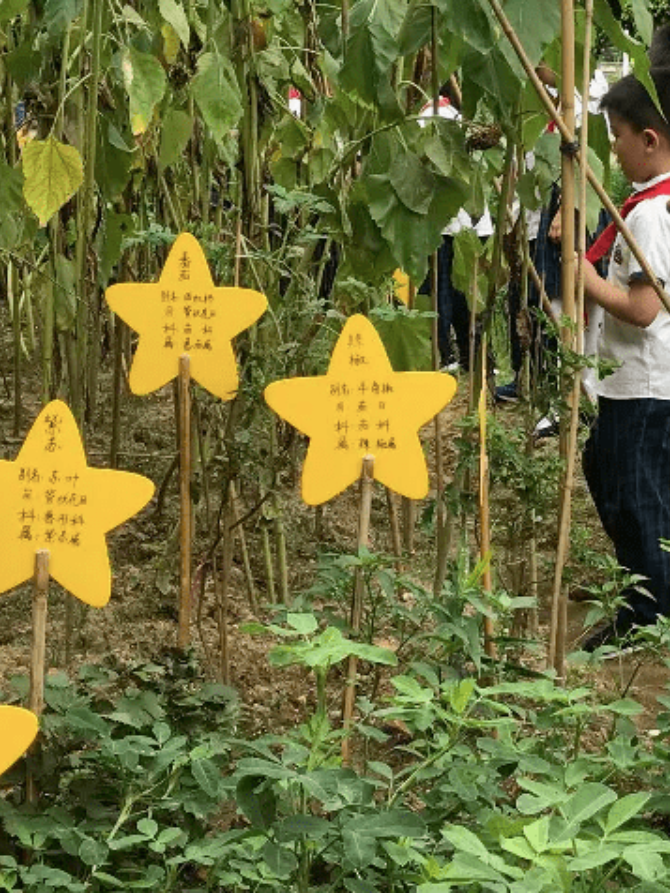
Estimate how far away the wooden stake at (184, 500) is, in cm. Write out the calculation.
Edges: (186, 354), (184, 648)
Real span: about 38.3 cm
Span in pixels = sqrt((186 - 184)^2 + (648 - 354)^2) = 294 px
Focal length: about 1650 px
Depth = focal length * real span / span in pixels = 1650 * 38.3 / 294 = 214.9 cm
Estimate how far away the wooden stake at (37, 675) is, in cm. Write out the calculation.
Edges: (42, 549), (33, 802)
Real span: about 27.2 cm
Span in pixels = sqrt((42 - 33)^2 + (802 - 549)^2) = 253 px
Depth = focal length * real span / span in pixels = 1650 * 27.2 / 253 = 177.4 cm
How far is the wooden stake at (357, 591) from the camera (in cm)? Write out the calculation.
Edges: (369, 455), (344, 765)
Real span: about 37.5 cm
Span in pixels = sqrt((369 - 344)^2 + (765 - 455)^2) = 311 px
Depth = focal length * real span / span in pixels = 1650 * 37.5 / 311 = 199.0 cm
